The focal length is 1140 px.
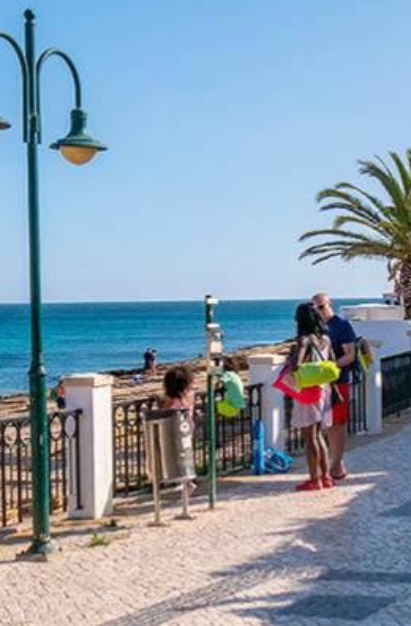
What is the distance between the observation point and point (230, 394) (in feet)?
35.2

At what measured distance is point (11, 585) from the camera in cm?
804

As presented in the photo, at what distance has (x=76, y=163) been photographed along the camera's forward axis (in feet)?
30.9

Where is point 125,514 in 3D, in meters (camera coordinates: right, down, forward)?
(-0.75, 1.90, 10.79)

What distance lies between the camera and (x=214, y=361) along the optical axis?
427 inches

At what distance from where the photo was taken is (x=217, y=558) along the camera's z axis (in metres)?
8.57

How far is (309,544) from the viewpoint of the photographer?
890 cm

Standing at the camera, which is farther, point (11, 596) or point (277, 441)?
point (277, 441)

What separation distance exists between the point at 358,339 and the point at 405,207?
16.2 m

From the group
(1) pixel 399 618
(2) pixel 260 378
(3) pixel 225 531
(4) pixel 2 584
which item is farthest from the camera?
(2) pixel 260 378

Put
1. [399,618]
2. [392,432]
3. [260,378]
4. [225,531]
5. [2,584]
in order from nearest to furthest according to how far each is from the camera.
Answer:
1. [399,618]
2. [2,584]
3. [225,531]
4. [260,378]
5. [392,432]

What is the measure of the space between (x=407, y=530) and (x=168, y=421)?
2.25m

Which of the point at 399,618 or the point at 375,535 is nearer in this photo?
the point at 399,618

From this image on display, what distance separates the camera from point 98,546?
9283mm

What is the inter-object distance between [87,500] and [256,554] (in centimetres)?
239

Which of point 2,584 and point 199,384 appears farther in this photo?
point 199,384

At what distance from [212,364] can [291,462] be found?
321cm

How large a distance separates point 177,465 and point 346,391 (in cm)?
273

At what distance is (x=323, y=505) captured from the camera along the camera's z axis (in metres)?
10.6

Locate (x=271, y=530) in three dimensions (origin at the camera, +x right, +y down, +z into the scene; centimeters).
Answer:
(55, 182, 955)

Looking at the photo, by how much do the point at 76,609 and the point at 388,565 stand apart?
2287mm

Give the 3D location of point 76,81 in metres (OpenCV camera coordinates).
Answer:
(-1.08, -1.95, 9.58)

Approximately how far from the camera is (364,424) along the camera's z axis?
53.1ft
